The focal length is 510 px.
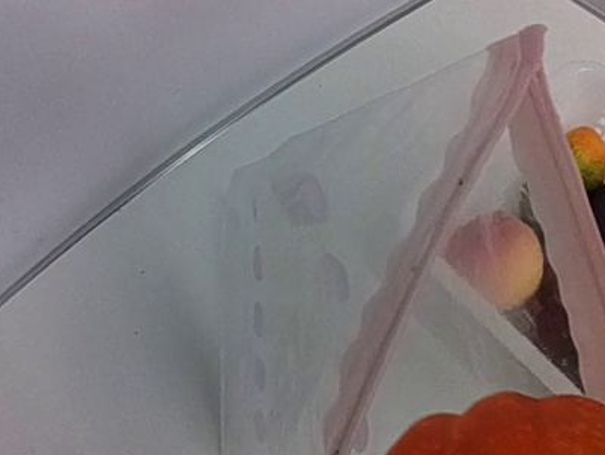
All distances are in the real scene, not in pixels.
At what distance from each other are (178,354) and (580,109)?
17.41 inches

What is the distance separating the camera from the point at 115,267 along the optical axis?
51.6cm

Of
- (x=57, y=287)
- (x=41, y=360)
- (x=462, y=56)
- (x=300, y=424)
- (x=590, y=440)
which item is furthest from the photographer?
(x=462, y=56)

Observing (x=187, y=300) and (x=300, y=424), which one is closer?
(x=300, y=424)

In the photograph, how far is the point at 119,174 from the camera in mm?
558

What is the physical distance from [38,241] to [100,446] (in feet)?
0.820

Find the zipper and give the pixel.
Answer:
[422,246]

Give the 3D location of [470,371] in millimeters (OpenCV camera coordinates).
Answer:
(137, 117, 391)

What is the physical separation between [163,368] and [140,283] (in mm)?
94

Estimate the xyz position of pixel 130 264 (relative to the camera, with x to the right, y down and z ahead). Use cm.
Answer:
(-18.0, 3.8, 51.4)

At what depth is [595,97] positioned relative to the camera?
1.339ft

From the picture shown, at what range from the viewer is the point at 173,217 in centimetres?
53.1

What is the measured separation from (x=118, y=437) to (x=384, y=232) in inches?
12.41

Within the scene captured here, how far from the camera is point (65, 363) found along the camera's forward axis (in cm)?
47.3

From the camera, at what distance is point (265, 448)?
0.400m

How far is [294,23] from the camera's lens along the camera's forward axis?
0.564 metres

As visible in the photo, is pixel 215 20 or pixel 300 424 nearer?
pixel 300 424

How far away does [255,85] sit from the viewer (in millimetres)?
597
